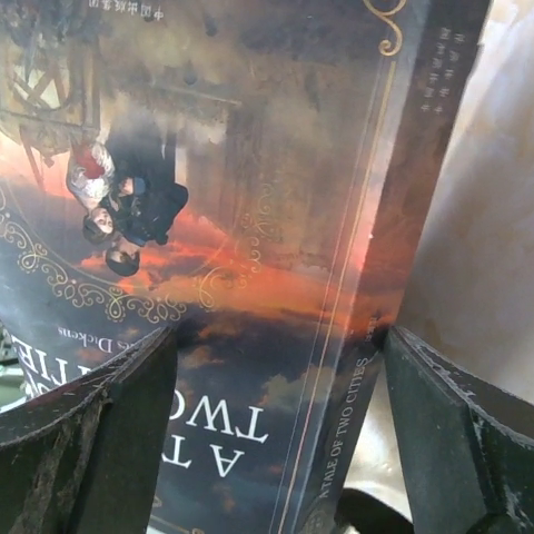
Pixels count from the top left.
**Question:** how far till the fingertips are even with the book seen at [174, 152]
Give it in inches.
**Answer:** The approach-axis offset between the TCP and the book seen at [174, 152] is 1 inch.

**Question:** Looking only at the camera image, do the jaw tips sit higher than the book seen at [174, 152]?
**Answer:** No.

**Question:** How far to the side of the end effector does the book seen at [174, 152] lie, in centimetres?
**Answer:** Relative to the jaws, the side-to-side position of the book seen at [174, 152] is 3 centimetres left.

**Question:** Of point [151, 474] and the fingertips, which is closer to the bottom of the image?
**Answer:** Point [151, 474] is closer to the bottom edge than the fingertips.

